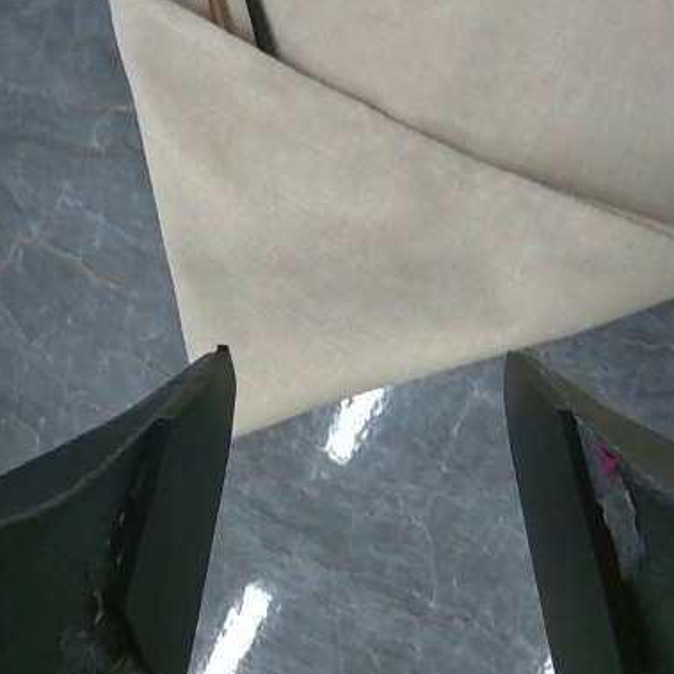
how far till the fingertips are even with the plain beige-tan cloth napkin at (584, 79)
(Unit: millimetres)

151 millimetres

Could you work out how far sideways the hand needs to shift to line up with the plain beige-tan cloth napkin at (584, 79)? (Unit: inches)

3.3 inches to the right

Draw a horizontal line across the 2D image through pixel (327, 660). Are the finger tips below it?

no

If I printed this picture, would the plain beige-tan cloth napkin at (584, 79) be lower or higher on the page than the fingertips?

higher

